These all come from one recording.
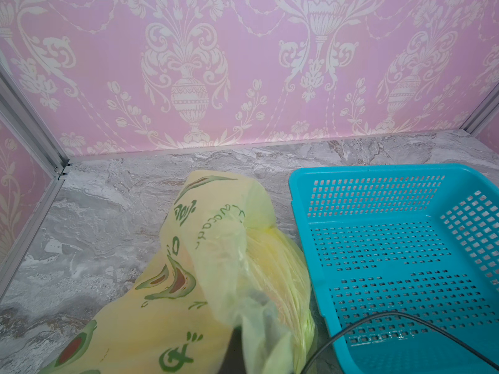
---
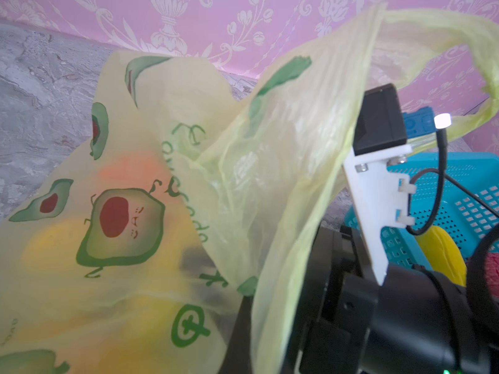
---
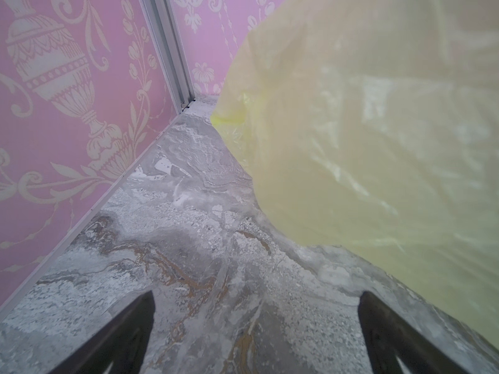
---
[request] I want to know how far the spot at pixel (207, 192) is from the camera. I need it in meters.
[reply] Maybe 0.243 m.
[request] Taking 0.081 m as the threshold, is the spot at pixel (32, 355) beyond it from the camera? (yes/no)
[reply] Yes.
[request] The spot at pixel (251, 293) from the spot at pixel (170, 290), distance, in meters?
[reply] Looks like 0.067 m.
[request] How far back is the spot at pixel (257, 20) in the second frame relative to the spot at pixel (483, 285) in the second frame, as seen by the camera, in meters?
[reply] Around 0.286 m, I think.
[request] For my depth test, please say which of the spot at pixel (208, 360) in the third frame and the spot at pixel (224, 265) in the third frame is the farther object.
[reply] The more distant is the spot at pixel (224, 265) in the third frame.
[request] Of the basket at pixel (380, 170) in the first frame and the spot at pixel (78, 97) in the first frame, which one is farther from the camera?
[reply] My answer is the spot at pixel (78, 97) in the first frame.
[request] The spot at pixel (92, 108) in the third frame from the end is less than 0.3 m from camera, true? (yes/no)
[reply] No.
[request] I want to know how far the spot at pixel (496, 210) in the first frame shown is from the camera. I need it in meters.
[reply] Approximately 0.318 m.
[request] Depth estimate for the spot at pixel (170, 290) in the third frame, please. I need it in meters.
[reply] Roughly 0.173 m from the viewpoint.
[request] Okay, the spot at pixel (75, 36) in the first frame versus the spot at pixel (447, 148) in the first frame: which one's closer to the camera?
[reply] The spot at pixel (75, 36) in the first frame is nearer.
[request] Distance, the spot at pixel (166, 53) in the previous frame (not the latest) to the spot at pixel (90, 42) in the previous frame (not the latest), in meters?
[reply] They're about 0.121 m apart.
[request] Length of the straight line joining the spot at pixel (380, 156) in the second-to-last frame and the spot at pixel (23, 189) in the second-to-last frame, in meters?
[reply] Around 0.321 m.
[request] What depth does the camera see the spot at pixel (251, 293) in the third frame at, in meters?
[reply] 0.165 m.
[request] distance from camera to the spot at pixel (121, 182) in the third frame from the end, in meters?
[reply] Close to 0.452 m.
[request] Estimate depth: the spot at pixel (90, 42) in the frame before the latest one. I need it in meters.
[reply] I'd estimate 0.361 m.
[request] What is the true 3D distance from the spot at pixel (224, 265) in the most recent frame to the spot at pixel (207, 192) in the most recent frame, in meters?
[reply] Close to 0.087 m.
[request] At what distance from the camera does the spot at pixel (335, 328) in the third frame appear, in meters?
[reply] Close to 0.144 m.
